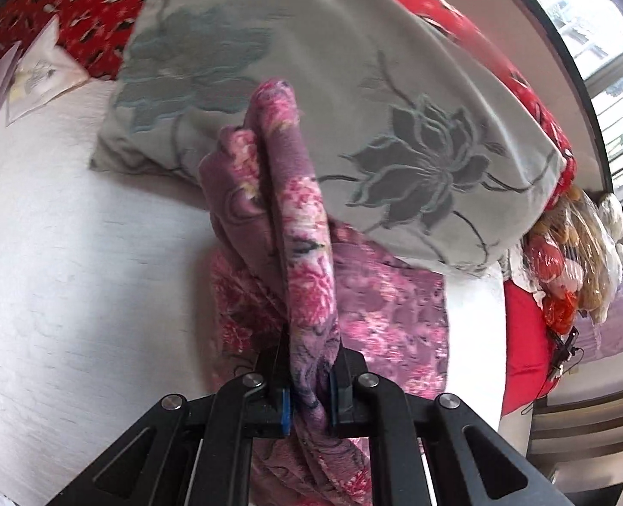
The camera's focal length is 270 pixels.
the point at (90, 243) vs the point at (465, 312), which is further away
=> The point at (465, 312) is the farther one.
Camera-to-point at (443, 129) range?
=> Around 234 mm.
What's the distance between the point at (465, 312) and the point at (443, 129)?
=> Just about 318 mm.
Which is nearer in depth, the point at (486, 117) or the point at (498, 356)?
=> The point at (486, 117), it seems.
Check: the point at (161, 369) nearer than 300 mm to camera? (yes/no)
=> yes
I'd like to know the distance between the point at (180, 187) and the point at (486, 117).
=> Roughly 335 mm in a straight line.
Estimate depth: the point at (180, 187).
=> Estimated at 244 mm.
